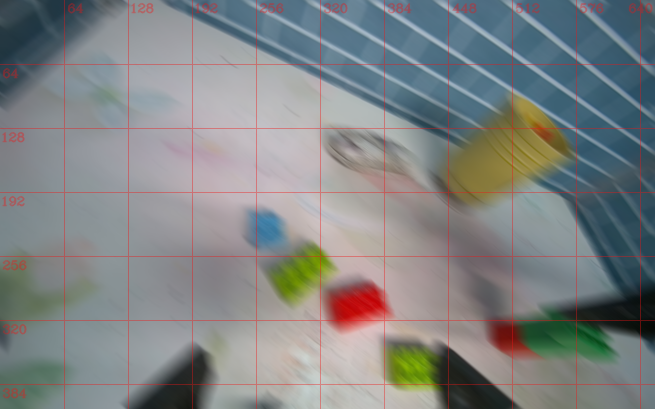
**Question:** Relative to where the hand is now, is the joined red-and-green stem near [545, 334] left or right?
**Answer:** right

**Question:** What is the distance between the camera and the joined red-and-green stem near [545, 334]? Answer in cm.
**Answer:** 27.0 cm

